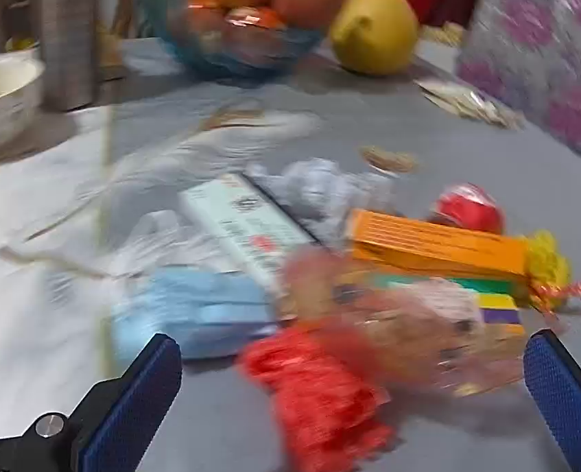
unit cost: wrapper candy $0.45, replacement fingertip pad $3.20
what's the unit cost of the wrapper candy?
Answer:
$0.45 each
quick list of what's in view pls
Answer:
There's a grey tabletop with small boxes, crumpled wrappers and packets, a white feather, a glass bowl of round orange and red items, a yellow fruit-like object, a white bowl and two gripper fingers.
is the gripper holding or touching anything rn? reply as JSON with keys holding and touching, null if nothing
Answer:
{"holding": null, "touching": null}
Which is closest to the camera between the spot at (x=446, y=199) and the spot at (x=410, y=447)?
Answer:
Should be the spot at (x=410, y=447).
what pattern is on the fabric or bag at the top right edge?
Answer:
It has a purple-pink floral-looking pattern on a pale greyish background.
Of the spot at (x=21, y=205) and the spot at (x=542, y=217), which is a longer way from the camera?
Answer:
The spot at (x=542, y=217), it's more distant.
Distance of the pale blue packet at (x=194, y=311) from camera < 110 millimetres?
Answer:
no
